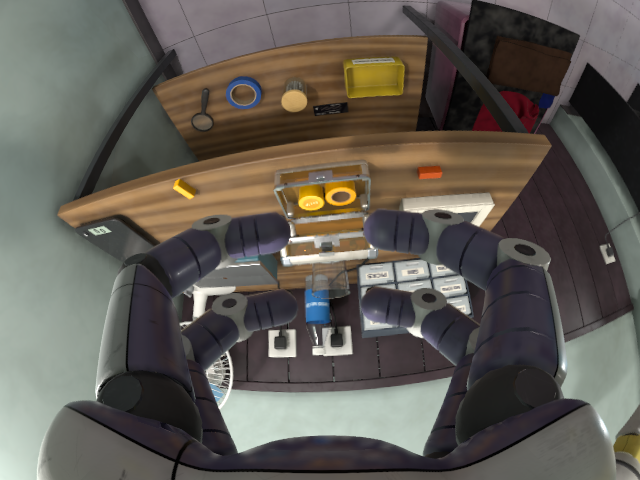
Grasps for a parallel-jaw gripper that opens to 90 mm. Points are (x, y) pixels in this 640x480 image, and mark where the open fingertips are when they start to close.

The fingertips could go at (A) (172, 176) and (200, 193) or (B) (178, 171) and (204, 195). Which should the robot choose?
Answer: A

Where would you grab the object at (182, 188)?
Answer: [[171, 174], [197, 197]]

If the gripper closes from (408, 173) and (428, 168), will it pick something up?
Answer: No

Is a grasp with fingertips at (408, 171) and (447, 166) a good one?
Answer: Yes

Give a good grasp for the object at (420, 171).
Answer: [[411, 169], [445, 171]]

